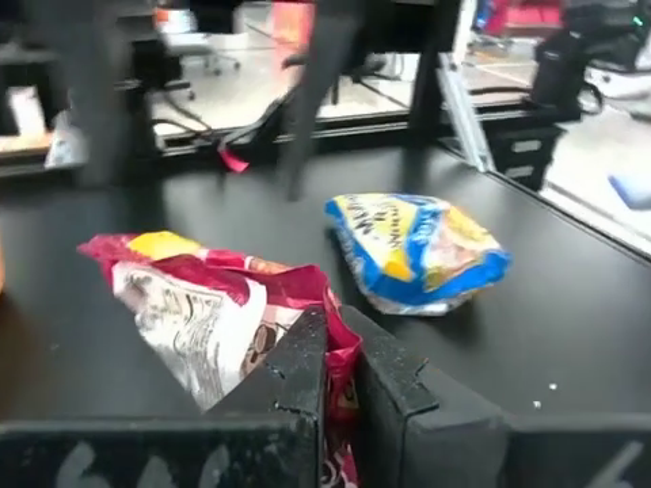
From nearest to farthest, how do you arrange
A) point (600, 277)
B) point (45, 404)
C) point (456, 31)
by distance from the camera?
point (45, 404) < point (600, 277) < point (456, 31)

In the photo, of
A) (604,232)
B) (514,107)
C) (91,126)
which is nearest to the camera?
(91,126)

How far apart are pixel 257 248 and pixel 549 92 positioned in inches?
21.22

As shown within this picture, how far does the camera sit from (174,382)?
22.9cm

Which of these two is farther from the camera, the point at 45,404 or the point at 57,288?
the point at 57,288

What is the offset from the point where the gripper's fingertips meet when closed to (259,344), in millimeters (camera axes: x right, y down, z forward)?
(-19, 6, 4)

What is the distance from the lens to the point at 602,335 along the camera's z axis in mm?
285

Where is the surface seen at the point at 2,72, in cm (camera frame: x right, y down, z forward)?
(-53.4, -28.4, 68.1)

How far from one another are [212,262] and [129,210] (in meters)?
0.288

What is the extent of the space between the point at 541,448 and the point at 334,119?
56.5 centimetres

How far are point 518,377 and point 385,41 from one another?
0.191m

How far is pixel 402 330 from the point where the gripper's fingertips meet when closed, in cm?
17.6

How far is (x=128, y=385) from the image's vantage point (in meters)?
0.225

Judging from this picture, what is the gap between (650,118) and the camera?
350.6cm

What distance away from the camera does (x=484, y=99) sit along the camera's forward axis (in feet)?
2.239

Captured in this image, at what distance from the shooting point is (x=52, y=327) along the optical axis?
0.255 m

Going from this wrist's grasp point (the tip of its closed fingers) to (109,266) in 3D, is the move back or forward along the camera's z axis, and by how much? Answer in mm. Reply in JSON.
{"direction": "forward", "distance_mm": 23}

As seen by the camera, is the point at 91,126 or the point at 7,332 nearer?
the point at 91,126

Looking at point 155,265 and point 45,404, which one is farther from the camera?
point 45,404

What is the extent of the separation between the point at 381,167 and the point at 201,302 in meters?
0.394

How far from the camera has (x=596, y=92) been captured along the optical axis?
66.7cm

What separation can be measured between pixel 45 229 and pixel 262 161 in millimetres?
227

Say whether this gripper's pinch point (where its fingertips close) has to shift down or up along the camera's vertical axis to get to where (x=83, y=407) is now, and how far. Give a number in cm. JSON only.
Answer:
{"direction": "down", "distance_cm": 6.3}

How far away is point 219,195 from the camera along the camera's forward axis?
412 millimetres

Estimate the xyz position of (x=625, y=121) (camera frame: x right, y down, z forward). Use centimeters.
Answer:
(220.4, -90.6, 340.2)

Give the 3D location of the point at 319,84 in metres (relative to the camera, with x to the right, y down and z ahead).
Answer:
(-0.002, -0.049, 0.136)

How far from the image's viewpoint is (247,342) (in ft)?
0.375
